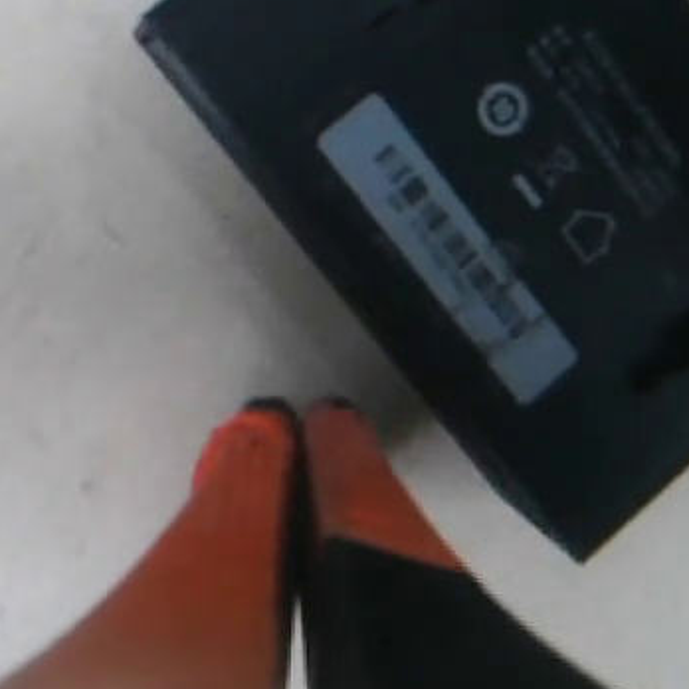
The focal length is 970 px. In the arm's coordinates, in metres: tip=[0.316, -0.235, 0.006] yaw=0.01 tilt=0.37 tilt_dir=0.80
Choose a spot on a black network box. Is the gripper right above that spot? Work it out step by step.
Black network box: at (448, 60)
Spot straight below the gripper: (292, 450)
Offset right in the image ≈ 0.010 m
Offset up in the image ≈ 0.049 m
Image right, in the arm's axes = (cos(yaw), sin(yaw)) = (cos(0.01), sin(0.01)) = (1.000, 0.010)
Image up, in the arm's axes = (-sin(yaw), cos(yaw)) = (-0.010, 1.000)
Move = offset right * image right + offset up * image up = 0.010 * (1.000, 0.010) + 0.049 * (-0.010, 1.000) = (0.010, 0.049) m
New position = tip + move = (0.316, -0.235) + (0.010, 0.049) = (0.326, -0.186) m
Length of the move = sqrt(0.010^2 + 0.049^2) = 0.050 m
Lined up (within 0.02 m)? 0.050 >= 0.02, so no
